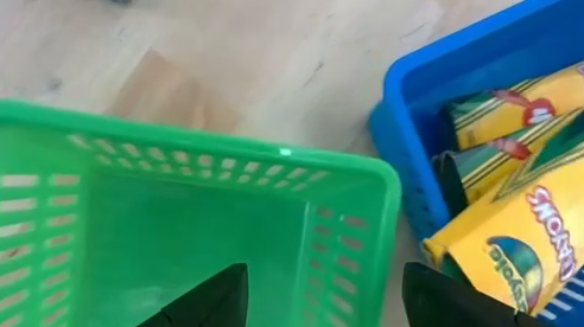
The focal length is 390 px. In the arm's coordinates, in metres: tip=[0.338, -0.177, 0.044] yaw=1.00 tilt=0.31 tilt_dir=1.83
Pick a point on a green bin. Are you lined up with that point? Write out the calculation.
Green bin: pixel (148, 254)
Where the gripper would land: (292, 240)
Offset right in the image ~ -0.057 m
Offset up in the image ~ -0.003 m
Image right, in the arm's axes = (cos(yaw), sin(yaw)) = (cos(1.00), sin(1.00)) = (0.540, 0.841)
Image up, in the arm's axes = (-sin(yaw), cos(yaw)) = (-0.841, 0.540)
Move = offset right * image right + offset up * image up = -0.057 * (0.540, 0.841) + (-0.003) * (-0.841, 0.540) = (-0.028, -0.050) m
New position = tip + move = (0.338, -0.177) + (-0.028, -0.050) = (0.310, -0.227) m
Distance to move = sqrt((-0.028)**2 + (-0.050)**2) = 0.057 m
Lined up (within 0.02 m)? 0.057 >= 0.02, so no
